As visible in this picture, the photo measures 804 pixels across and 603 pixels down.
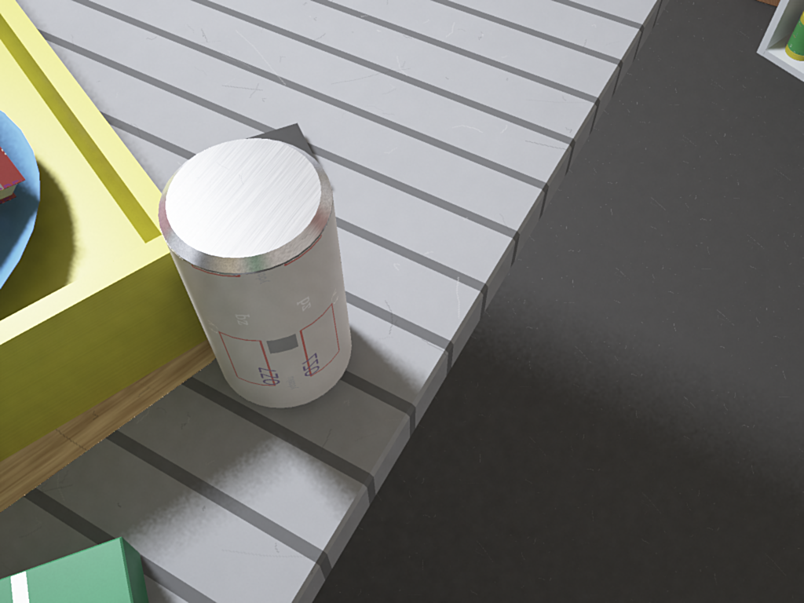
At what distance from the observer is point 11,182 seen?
0.406 meters

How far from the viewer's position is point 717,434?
1306mm

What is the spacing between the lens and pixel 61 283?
417 millimetres

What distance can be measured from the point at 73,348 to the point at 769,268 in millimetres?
1422

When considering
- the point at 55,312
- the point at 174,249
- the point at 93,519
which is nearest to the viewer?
the point at 174,249

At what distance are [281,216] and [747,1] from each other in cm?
198.2

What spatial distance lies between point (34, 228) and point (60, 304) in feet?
0.447

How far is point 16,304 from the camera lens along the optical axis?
1.345ft

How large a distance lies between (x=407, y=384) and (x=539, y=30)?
0.920ft

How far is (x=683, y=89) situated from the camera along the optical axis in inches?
68.95

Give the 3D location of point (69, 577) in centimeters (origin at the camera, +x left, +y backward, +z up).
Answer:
(13.2, -31.2, -11.0)

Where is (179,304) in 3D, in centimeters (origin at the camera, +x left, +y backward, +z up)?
(10.4, -36.7, -0.1)

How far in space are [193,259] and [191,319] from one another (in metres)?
0.106

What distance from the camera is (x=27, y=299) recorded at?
16.20 inches

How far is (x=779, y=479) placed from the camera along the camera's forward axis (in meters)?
1.264

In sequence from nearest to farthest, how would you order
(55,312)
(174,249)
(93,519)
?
(174,249), (55,312), (93,519)

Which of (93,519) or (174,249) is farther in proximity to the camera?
(93,519)

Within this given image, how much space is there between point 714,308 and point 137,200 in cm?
129.1

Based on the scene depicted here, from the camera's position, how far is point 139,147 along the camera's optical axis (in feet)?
1.555

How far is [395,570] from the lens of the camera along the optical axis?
1.192 meters

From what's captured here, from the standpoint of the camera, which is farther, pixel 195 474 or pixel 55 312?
pixel 195 474

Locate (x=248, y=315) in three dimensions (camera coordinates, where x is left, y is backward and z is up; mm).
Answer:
(59, -304, -5)
